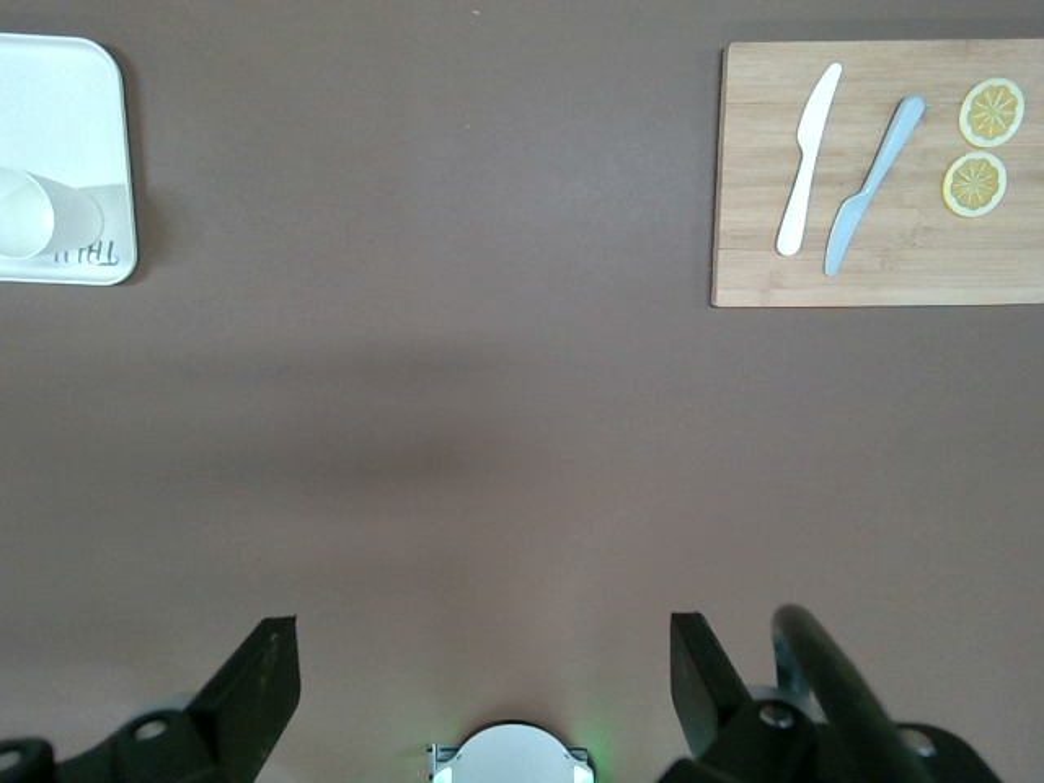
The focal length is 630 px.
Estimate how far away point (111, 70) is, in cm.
57.5
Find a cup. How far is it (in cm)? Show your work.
Pixel: (49, 216)
Edges: (51, 180), (51, 252)
Apparent size = 252 - 180 = 72 px
Actual size ~ 6.2 cm
Depth = focal length * actual size / apparent size = 630 * 6.2 / 72 = 54.2 cm
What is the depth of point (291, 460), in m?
0.66
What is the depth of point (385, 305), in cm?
62.5
